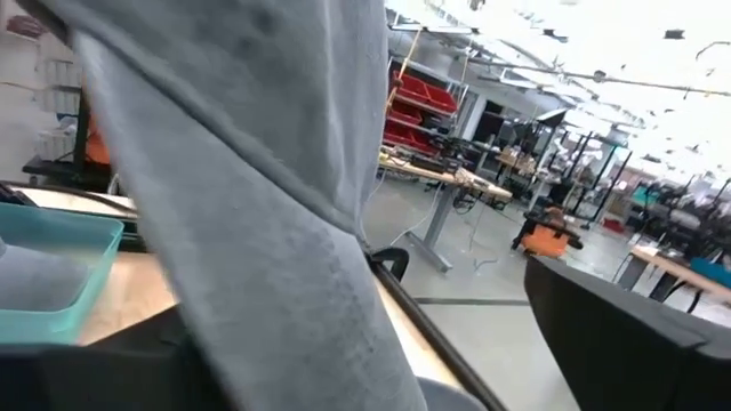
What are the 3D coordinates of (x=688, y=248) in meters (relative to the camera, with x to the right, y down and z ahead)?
(2.034, 0.255, 2.310)

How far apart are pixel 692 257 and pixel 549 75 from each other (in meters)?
3.983

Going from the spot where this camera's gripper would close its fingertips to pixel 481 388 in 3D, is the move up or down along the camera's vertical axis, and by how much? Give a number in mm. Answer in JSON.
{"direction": "down", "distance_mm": 209}

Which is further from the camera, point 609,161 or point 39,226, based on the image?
point 609,161

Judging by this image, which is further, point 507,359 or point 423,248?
point 423,248

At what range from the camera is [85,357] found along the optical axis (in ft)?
0.137

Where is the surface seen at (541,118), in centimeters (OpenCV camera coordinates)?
(261.0, -134.3, 547.4)

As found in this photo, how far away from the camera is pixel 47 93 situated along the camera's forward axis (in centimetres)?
211.7

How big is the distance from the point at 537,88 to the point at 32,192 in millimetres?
6031

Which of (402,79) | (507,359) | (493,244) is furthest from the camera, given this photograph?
(402,79)

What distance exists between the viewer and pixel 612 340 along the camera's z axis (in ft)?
0.238

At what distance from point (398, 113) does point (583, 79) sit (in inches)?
106.69

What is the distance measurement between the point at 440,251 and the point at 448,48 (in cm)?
352.4

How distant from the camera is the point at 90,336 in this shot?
370 mm

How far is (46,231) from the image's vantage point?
0.438 metres

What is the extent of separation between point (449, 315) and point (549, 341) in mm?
2454

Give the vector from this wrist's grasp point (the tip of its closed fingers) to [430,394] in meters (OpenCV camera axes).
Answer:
(0.055, 0.177, 0.275)

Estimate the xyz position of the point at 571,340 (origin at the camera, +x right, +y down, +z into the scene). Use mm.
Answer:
(48, 31, 85)

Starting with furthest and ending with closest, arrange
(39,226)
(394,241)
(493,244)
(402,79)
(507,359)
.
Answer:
(402,79), (493,244), (394,241), (507,359), (39,226)

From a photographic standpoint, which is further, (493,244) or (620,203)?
(620,203)

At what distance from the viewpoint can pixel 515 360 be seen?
7.160ft

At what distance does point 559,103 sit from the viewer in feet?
17.871

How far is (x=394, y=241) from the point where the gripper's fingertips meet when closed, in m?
3.104

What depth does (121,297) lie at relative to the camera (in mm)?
434

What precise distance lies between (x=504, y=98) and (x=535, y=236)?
247.4cm

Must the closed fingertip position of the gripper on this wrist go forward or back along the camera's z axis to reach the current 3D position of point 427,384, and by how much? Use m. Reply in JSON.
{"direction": "forward", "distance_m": 0.281}

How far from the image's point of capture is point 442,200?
3.102m
